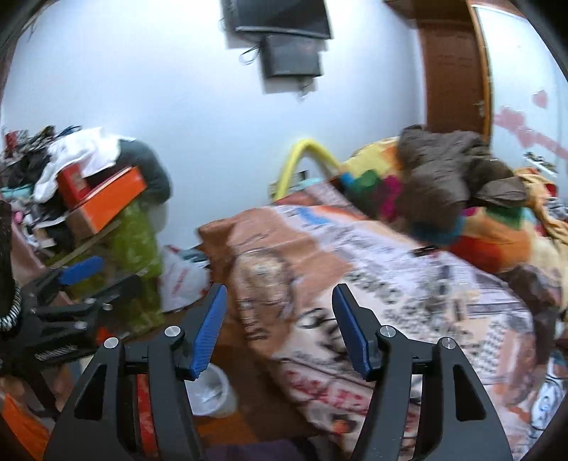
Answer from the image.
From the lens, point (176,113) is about 910 mm away.
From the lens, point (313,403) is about 298 mm away.
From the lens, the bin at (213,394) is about 628 mm away.
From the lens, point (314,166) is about 1534 mm away.
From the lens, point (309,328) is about 367 mm away.
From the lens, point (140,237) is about 659 mm away.
